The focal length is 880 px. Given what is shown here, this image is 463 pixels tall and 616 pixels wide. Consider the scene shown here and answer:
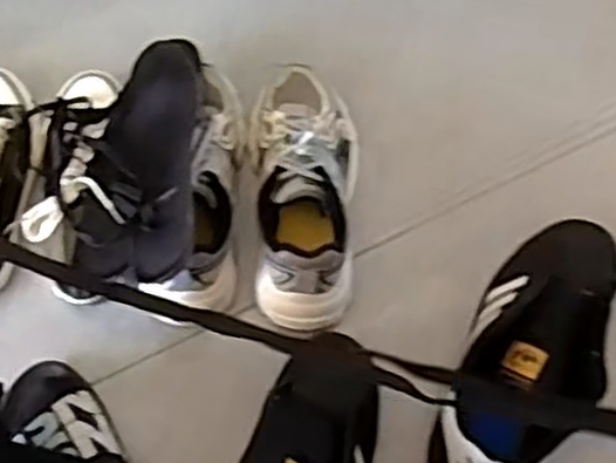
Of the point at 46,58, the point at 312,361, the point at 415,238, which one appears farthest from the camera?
the point at 46,58

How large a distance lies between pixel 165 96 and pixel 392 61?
0.35 metres

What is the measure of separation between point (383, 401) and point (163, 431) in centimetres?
20.7

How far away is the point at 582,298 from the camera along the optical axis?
83.3 centimetres

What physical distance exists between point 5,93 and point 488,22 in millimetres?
588

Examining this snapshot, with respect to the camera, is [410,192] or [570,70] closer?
[410,192]

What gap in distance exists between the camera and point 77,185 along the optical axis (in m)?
0.82

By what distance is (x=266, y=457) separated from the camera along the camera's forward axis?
0.71 m

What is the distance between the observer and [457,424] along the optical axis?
0.75 meters

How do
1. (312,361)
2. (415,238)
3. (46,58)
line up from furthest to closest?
(46,58)
(415,238)
(312,361)

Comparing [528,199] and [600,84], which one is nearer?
[528,199]

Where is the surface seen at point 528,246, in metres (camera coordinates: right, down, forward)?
(0.211, 0.014, 0.877)

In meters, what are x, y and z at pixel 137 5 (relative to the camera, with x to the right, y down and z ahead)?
(-0.213, -0.283, 1.070)

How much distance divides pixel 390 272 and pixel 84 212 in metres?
0.30

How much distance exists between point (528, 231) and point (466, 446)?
259mm

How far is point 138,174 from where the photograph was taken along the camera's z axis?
31.11 inches

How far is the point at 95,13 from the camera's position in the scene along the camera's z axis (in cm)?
105.4

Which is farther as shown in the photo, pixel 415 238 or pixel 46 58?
pixel 46 58

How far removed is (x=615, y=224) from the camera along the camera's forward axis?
3.042 ft

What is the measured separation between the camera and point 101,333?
0.86 meters

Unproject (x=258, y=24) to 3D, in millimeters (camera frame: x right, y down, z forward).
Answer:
(-63, -259, 1083)

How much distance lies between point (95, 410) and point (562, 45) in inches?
27.23

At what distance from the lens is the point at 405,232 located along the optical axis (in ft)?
2.93
